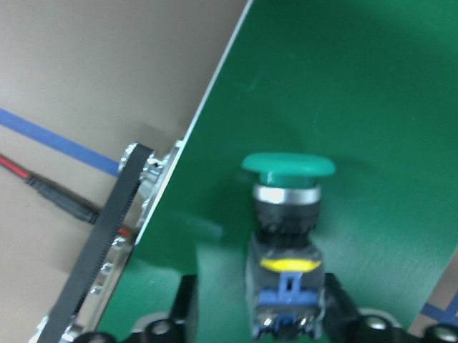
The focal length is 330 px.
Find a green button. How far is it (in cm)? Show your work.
Position in the image: (280, 169)
Opposite edges: (242, 168), (333, 172)
Apparent span = sqrt((333 - 242)^2 + (172 - 168)^2) = 91 px
Actual span: about 4.2 cm
Depth = focal length * actual span / apparent span = 330 * 4.2 / 91 = 15.2 cm
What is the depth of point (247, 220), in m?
0.162
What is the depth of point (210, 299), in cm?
16.6
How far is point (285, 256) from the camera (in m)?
0.140
